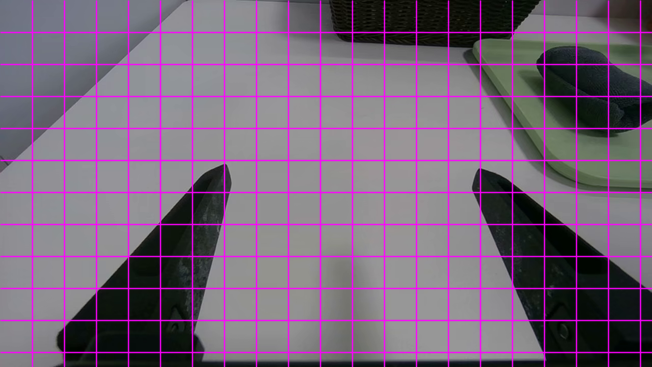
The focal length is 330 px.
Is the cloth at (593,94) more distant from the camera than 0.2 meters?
yep
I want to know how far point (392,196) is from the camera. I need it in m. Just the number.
0.238
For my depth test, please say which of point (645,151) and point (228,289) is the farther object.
point (645,151)
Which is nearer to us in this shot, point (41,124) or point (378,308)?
point (378,308)
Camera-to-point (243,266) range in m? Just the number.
0.195
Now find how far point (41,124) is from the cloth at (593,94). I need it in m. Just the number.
0.520
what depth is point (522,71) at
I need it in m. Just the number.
0.386
